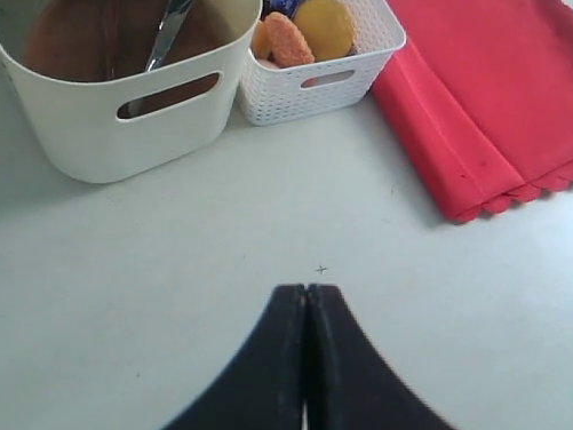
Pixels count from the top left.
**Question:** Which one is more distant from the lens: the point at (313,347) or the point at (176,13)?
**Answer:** The point at (176,13)

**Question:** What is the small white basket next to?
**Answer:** The small white basket is between the larger cream bin and the red cloth.

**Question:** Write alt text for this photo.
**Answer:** A robot gripper hovers over a pale table with two light-coloured bins and a red cloth at the far side.

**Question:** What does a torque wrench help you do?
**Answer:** It helps you tighten a bolt or nut to a set torque.

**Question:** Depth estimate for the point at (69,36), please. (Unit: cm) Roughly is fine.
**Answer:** About 42 cm

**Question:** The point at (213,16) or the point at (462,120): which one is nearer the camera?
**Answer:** The point at (213,16)

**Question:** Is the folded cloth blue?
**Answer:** No, it's red.

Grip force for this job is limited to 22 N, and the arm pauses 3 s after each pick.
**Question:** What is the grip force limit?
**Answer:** The grip force limit is 22 N.

